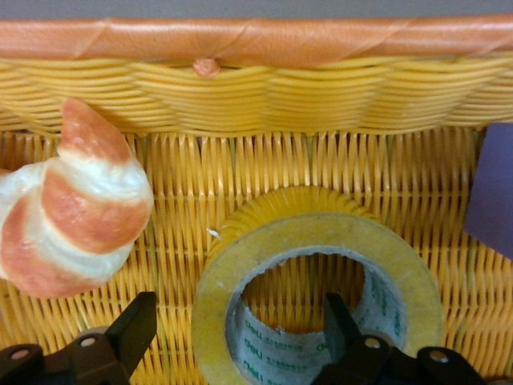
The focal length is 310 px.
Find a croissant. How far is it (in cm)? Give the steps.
Location: (76, 208)
Edge pixels: (9, 280), (127, 144)
Apparent size = sqrt((127 - 9)^2 + (280 - 144)^2) = 180 px
Real size ≈ 7.5 cm
Depth = focal length * real size / apparent size = 310 * 7.5 / 180 = 12.9 cm
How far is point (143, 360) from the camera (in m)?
0.196
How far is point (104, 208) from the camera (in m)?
0.125
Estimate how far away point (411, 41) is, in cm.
9.8
